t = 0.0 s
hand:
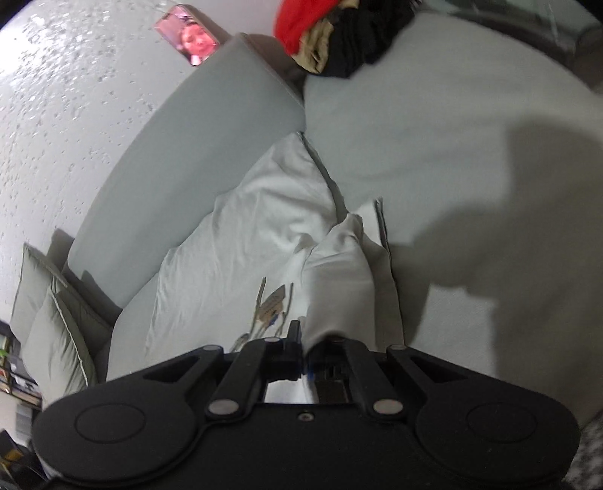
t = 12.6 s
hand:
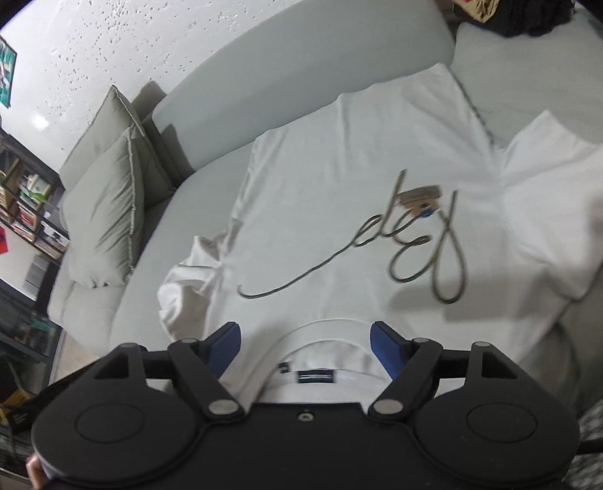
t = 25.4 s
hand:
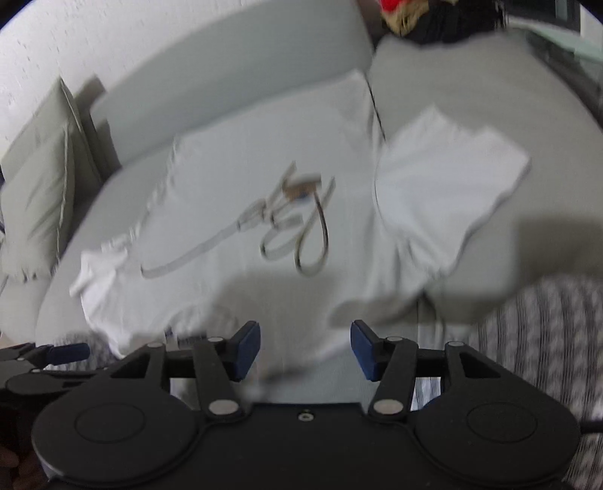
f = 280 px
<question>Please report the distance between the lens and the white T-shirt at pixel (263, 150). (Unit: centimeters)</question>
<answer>41.8 centimeters</answer>
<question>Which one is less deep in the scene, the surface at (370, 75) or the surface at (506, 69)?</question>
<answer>the surface at (506, 69)</answer>
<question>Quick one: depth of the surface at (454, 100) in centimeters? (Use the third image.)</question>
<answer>25.8 centimeters</answer>
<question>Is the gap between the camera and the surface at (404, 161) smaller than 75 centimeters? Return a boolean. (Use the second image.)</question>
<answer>true</answer>
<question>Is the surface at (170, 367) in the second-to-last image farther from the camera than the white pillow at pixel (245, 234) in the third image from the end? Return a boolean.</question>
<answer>false</answer>
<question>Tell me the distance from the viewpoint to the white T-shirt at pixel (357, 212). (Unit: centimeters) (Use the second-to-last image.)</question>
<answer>32.2 centimeters</answer>
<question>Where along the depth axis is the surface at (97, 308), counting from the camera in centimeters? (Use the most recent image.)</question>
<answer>31.8 centimeters</answer>
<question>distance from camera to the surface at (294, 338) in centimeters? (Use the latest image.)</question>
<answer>21.0 centimeters</answer>
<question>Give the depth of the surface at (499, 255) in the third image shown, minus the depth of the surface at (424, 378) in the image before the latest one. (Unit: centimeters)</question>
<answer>10.2 centimeters</answer>
